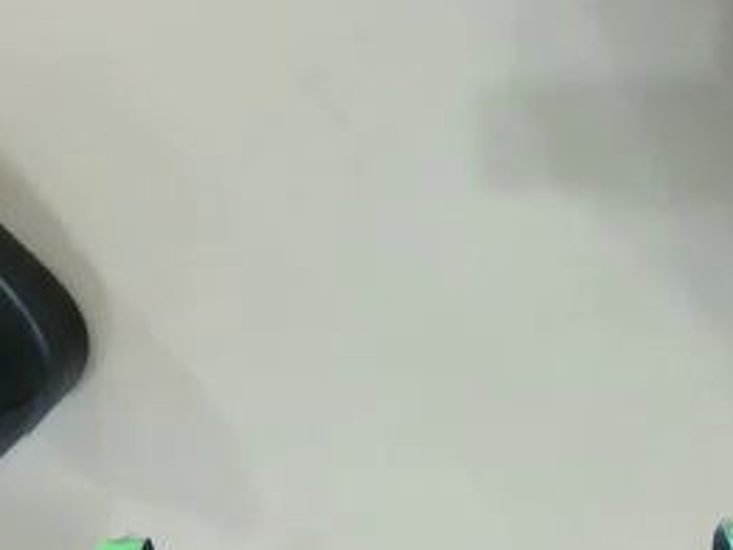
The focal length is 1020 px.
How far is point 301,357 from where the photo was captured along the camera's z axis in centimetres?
34.9

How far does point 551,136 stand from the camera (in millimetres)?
305

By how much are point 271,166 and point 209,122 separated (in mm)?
26

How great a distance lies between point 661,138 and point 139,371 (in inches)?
8.01

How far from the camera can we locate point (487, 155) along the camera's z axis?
312 mm

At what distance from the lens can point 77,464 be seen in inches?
15.42

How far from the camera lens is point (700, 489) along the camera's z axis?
0.321 meters

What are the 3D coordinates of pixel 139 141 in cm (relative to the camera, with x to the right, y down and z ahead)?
(-7.9, -4.6, 34.6)

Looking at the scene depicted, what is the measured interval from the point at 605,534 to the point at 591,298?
3.34 inches

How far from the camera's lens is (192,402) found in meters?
0.367

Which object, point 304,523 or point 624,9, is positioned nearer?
point 624,9

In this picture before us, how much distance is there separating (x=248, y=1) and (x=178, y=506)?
0.626 feet

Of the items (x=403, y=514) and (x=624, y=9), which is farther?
(x=403, y=514)

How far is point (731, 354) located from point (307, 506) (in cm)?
16.0

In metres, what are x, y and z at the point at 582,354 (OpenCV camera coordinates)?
(0.069, 0.026, 0.320)

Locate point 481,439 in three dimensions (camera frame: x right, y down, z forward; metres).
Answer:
(0.038, 0.055, 0.338)

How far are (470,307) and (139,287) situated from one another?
0.120m

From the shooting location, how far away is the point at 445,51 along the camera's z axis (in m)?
0.308

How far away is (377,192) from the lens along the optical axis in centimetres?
32.6

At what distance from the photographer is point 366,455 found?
352mm
